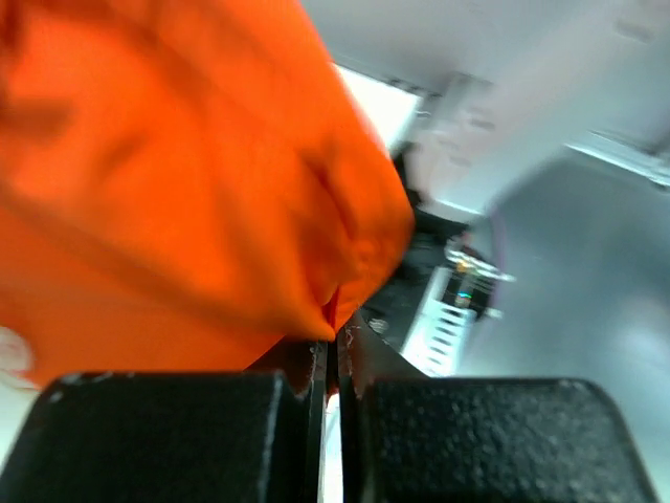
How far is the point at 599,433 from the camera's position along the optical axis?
1.22 inches

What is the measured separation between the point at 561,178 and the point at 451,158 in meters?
0.311

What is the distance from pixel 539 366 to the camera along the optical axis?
0.406 metres

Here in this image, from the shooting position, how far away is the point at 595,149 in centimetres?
52.9

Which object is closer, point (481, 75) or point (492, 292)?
point (492, 292)

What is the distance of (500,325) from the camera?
1.388 ft

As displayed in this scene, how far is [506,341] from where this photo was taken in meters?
0.416

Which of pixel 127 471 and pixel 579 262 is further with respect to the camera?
pixel 579 262

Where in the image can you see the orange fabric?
(178, 178)

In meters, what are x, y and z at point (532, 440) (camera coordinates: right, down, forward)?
(0.015, 0.014, 0.031)

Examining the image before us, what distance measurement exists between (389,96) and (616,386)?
0.436m

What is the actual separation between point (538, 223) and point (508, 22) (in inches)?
9.77

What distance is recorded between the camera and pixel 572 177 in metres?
0.513

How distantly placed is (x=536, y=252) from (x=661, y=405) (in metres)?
0.189

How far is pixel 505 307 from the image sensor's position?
17.00 inches

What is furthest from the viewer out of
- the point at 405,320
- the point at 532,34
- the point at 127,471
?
the point at 532,34

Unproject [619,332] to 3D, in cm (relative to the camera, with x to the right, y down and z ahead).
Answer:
(30.1, 8.2, 42.4)

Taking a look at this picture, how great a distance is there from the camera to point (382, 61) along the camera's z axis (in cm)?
61.0
